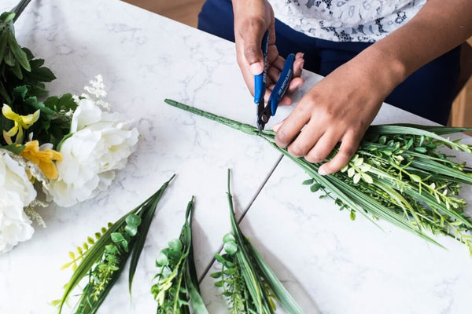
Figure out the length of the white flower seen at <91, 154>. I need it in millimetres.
Around 124 millimetres
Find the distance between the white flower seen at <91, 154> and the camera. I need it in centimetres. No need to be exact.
Around 76 centimetres
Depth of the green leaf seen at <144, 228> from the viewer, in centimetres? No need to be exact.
Around 81 centimetres
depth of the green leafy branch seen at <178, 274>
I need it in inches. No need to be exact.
Around 29 inches
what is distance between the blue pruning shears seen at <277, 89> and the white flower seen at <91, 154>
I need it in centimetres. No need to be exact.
Around 25 centimetres
